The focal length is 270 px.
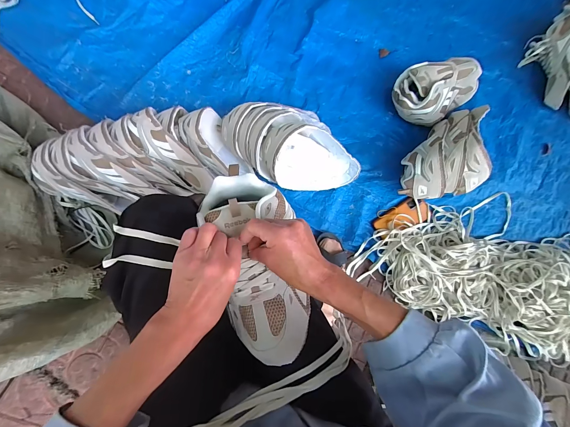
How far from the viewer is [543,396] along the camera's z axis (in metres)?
0.594

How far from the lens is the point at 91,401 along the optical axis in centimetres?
22.6

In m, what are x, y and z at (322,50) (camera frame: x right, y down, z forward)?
(0.111, -0.481, 0.784)

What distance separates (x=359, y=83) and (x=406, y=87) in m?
0.133

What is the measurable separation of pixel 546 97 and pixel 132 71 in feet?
3.767

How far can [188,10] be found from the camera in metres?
0.772

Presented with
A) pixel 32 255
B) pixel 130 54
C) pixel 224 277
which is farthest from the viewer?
pixel 130 54

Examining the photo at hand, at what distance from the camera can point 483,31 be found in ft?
2.725

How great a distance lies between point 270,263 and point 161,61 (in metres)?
0.717

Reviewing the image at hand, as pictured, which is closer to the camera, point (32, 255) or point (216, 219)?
point (216, 219)

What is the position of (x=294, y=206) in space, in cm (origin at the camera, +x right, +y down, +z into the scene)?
(2.6, -2.0, 71.7)

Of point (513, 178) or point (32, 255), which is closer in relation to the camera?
point (32, 255)

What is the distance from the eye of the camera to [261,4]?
2.613 feet

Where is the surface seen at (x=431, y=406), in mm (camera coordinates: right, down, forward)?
(160, 212, 290)

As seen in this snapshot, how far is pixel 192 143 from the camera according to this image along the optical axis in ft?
1.938

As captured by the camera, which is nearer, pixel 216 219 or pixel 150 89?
pixel 216 219

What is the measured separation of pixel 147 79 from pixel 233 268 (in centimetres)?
69.0

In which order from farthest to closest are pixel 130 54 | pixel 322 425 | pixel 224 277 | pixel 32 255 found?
pixel 130 54 > pixel 32 255 > pixel 322 425 > pixel 224 277

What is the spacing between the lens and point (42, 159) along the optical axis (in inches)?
21.52

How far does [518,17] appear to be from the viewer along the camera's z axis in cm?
81.9

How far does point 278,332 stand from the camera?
0.320 metres

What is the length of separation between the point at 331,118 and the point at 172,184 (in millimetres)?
462

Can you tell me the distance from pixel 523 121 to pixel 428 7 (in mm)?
452
